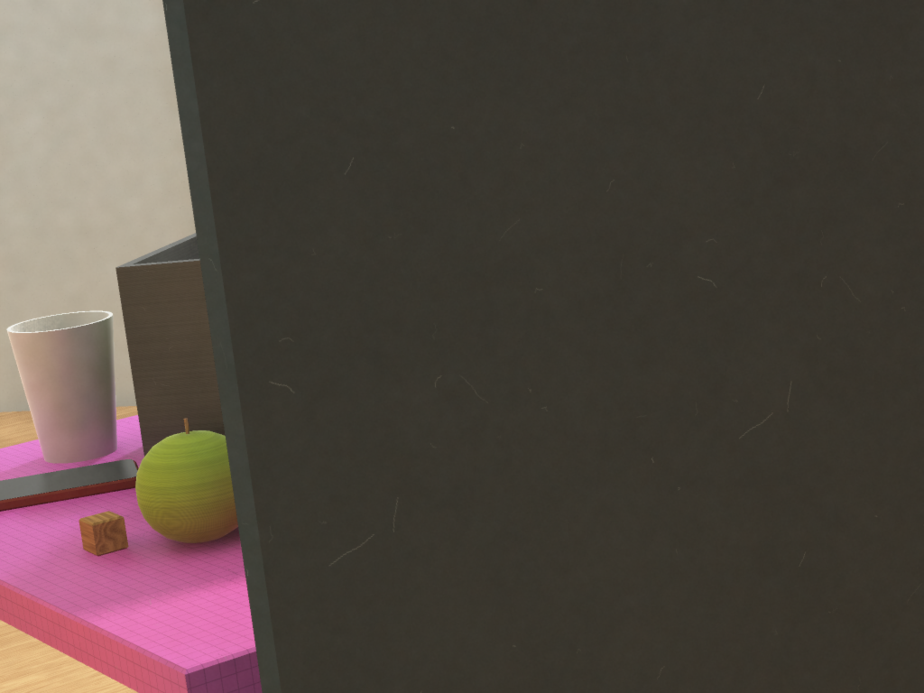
| extra depth of the cube at <103, 533> over the spot at pixel <394, 385> | 0.3 m |
| relative depth the spot at pixel <79, 482> wrt the spot at pixel <671, 176> | 0.4 m |
| est. distance the cube at <103, 533> to the cup at <69, 383> | 0.3 m |
| the cup at <69, 383> range from camera | 1.6 m |
| estimated depth of the spot at pixel <683, 184> | 1.1 m |
| the spot at pixel <218, 534> camera range | 1.3 m |
